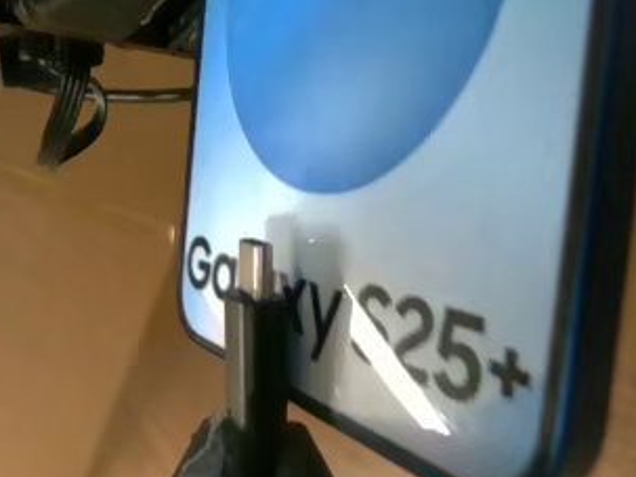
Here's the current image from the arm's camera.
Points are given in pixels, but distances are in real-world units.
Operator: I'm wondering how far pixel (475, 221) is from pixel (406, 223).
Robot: 0.4 inches
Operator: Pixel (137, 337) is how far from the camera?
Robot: 33.8 inches
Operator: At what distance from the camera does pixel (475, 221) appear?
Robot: 2.6 inches
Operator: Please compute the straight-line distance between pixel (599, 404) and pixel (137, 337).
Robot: 33.1 inches
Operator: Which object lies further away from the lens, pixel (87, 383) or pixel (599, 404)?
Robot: pixel (87, 383)
